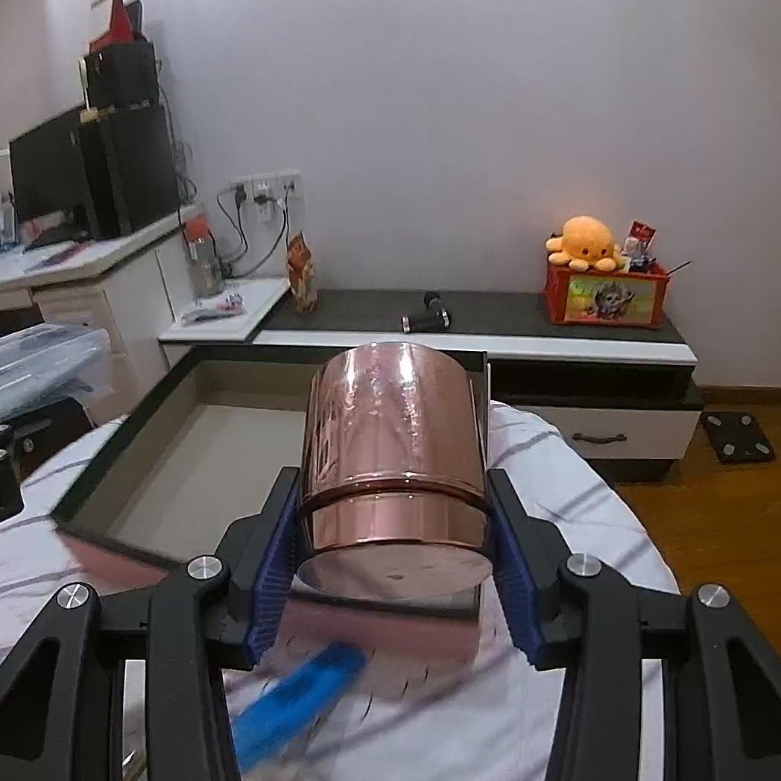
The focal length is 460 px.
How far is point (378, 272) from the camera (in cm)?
141.4
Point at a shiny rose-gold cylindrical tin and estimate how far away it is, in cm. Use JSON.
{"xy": [392, 513], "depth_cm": 8.4}
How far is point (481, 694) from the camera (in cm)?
19.3
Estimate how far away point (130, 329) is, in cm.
109.4
